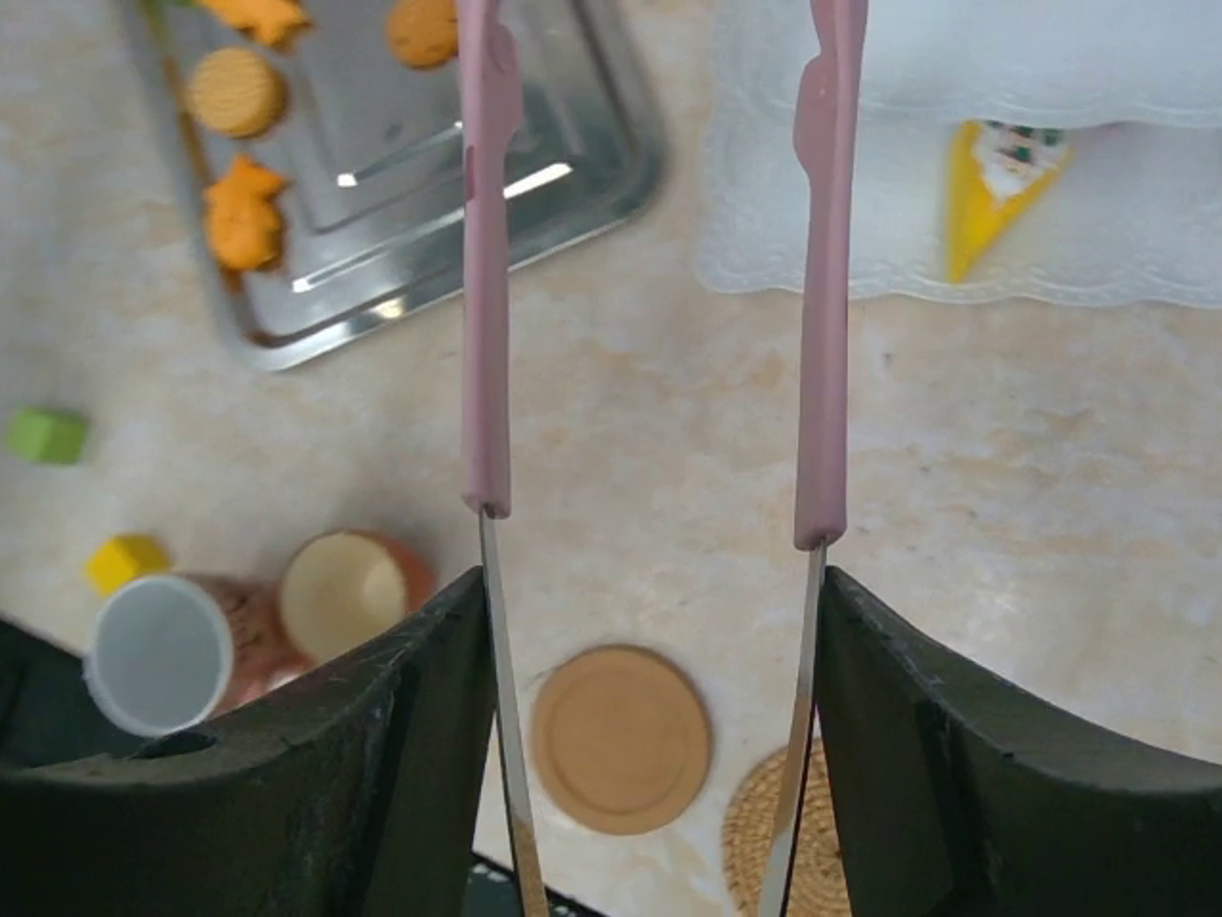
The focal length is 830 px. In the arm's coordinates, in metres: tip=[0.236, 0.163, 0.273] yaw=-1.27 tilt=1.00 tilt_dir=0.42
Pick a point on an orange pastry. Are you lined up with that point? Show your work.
Orange pastry: at (243, 224)
Spot straight below the gripper: (766, 569)
Error right in the image ~ -0.273 m
Error up in the image ~ 0.182 m
Image right, in the arm's axes = (cos(yaw), sin(yaw)) = (cos(-1.27), sin(-1.27)) = (0.296, -0.955)
Image up, in the arm's axes = (-sin(yaw), cos(yaw)) = (0.955, 0.296)
Move = error right * image right + error up * image up = -0.273 * (0.296, -0.955) + 0.182 * (0.955, 0.296) = (0.093, 0.315) m
Goal = tip + move = (0.236, 0.163) + (0.093, 0.315) = (0.329, 0.478) m
Distance to move = sqrt(0.093**2 + 0.315**2) = 0.328 m
Lined up (within 0.02 m)? 0.328 >= 0.02, so no
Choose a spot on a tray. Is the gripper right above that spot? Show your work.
Tray: at (361, 144)
Spot straight below the gripper: (766, 569)
Error right in the image ~ -0.216 m
Error up in the image ~ 0.229 m
Image right, in the arm's axes = (cos(yaw), sin(yaw)) = (cos(-1.27), sin(-1.27)) = (0.296, -0.955)
Image up, in the arm's axes = (-sin(yaw), cos(yaw)) = (0.955, 0.296)
Move = error right * image right + error up * image up = -0.216 * (0.296, -0.955) + 0.229 * (0.955, 0.296) = (0.155, 0.274) m
Goal = tip + move = (0.236, 0.163) + (0.155, 0.274) = (0.391, 0.437) m
Distance to move = sqrt(0.155**2 + 0.274**2) = 0.315 m
Lined up (within 0.02 m)? 0.315 >= 0.02, so no
